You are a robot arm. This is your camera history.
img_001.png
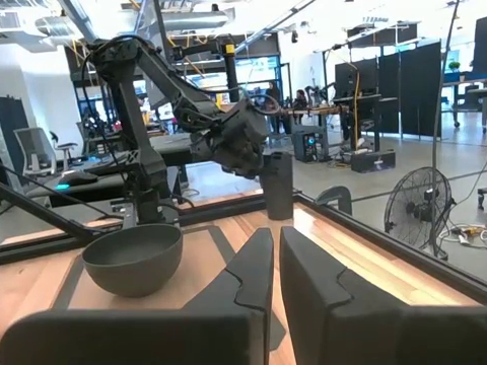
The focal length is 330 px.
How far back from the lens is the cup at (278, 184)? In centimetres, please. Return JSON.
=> {"answer_cm": 66}
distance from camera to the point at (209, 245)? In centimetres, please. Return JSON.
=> {"answer_cm": 64}
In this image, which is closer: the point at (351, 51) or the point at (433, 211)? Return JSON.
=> {"answer": "point at (433, 211)"}
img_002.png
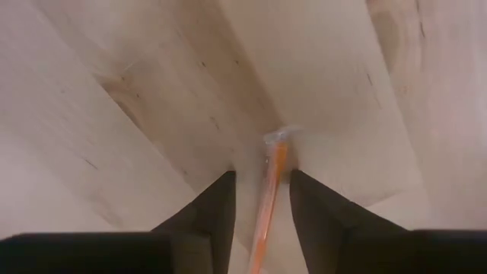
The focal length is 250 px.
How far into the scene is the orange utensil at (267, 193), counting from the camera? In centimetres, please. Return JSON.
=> {"answer_cm": 11}
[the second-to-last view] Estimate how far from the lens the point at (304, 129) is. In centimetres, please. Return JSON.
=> {"answer_cm": 521}
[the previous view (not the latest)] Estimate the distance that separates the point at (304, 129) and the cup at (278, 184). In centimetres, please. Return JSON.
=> {"answer_cm": 472}
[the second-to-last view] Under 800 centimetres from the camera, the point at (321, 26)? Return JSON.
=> {"answer": true}
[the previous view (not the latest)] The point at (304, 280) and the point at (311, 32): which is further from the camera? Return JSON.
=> {"answer": "point at (311, 32)"}
